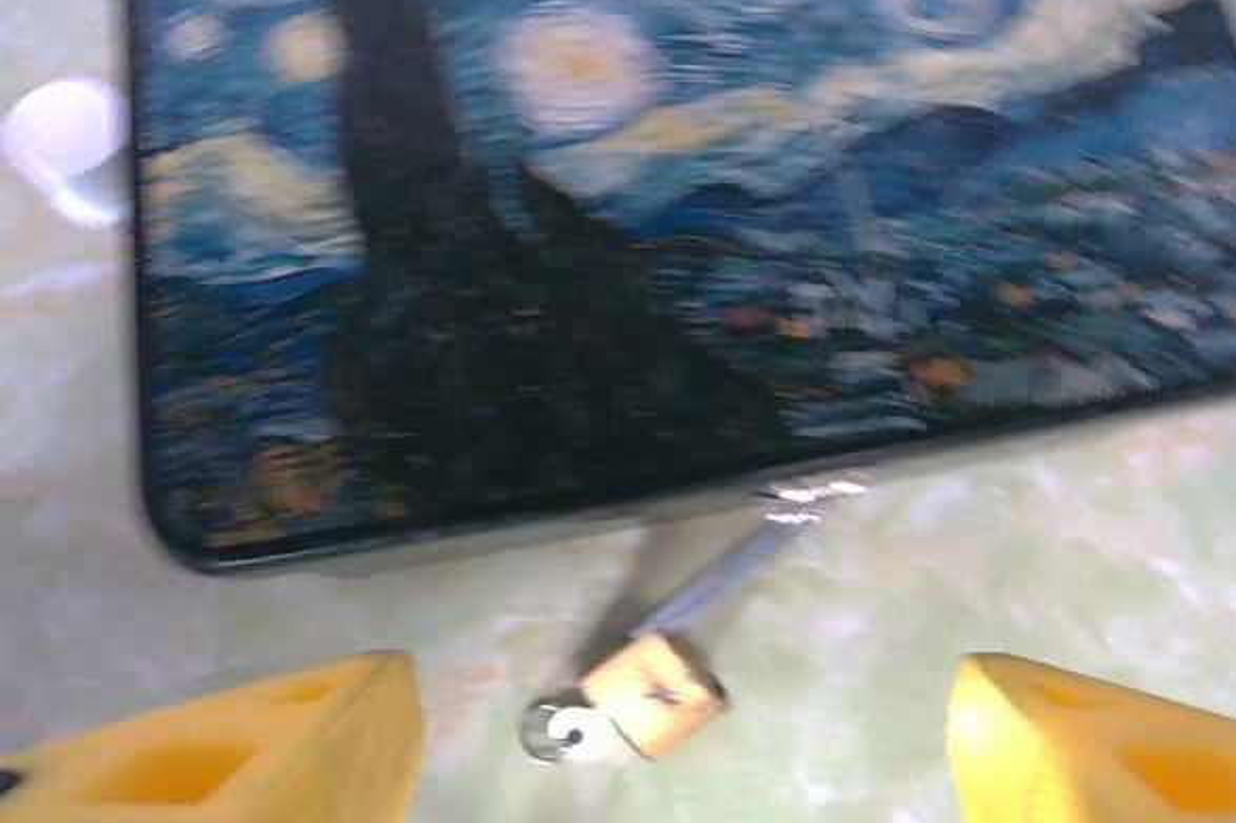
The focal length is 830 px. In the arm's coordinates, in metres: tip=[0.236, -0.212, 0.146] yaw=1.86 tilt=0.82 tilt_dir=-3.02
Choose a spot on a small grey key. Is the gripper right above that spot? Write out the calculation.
Small grey key: at (563, 731)
Spot straight below the gripper: (600, 639)
Offset right in the image ~ -0.009 m
Offset up in the image ~ -0.023 m
Image right, in the arm's axes = (cos(yaw), sin(yaw)) = (cos(1.86), sin(1.86)) = (-0.285, 0.958)
Image up, in the arm's axes = (-sin(yaw), cos(yaw)) = (-0.958, -0.285)
Move = offset right * image right + offset up * image up = -0.009 * (-0.285, 0.958) + (-0.023) * (-0.958, -0.285) = (0.025, -0.002) m
Target = tip + move = (0.236, -0.212) + (0.025, -0.002) = (0.261, -0.214) m
Distance to move = sqrt(0.025**2 + (-0.002)**2) = 0.025 m
Lined up (within 0.02 m)? 0.025 >= 0.02, so no
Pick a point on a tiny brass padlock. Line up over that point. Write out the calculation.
Tiny brass padlock: at (653, 697)
Spot straight below the gripper: (600, 639)
Offset right in the image ~ 0.012 m
Offset up in the image ~ -0.014 m
Image right, in the arm's axes = (cos(yaw), sin(yaw)) = (cos(1.86), sin(1.86)) = (-0.285, 0.958)
Image up, in the arm's axes = (-sin(yaw), cos(yaw)) = (-0.958, -0.285)
Move = offset right * image right + offset up * image up = 0.012 * (-0.285, 0.958) + (-0.014) * (-0.958, -0.285) = (0.010, 0.015) m
Target = tip + move = (0.236, -0.212) + (0.010, 0.015) = (0.246, -0.197) m
Distance to move = sqrt(0.010**2 + 0.015**2) = 0.018 m
Lined up before the move (within 0.02 m)? 0.018 < 0.02, so yes
